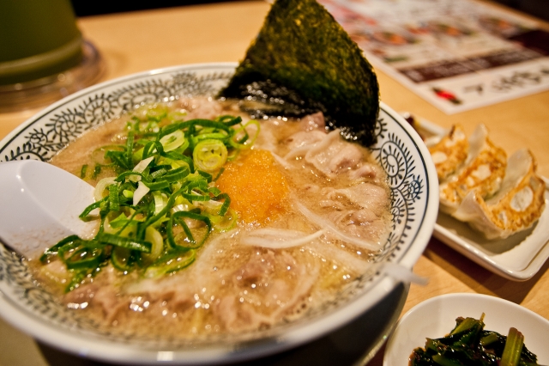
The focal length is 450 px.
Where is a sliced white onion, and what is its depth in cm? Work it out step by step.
Pixel: (280, 238)
Opposite edges: (241, 240), (325, 231)
Apparent size = sqrt((325 - 241)^2 + (240 - 231)^2) = 84 px
Physical size ≈ 4.1 cm
Depth = focal length * physical size / apparent size = 450 * 4.1 / 84 = 22.0 cm
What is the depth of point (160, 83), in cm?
32.5
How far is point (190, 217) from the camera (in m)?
0.220
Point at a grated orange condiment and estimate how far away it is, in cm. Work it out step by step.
Pixel: (255, 187)
Opposite edges: (242, 156), (268, 220)
Apparent size = sqrt((268 - 242)^2 + (220 - 156)^2) = 69 px
Physical size ≈ 3.7 cm
Depth = focal length * physical size / apparent size = 450 * 3.7 / 69 = 24.1 cm
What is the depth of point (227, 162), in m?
0.267
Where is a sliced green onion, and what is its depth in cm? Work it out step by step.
Pixel: (125, 242)
Opposite edges: (99, 237), (150, 247)
Apparent size = sqrt((150 - 99)^2 + (247 - 237)^2) = 52 px
Physical size ≈ 2.3 cm
Depth = focal length * physical size / apparent size = 450 * 2.3 / 52 = 19.9 cm
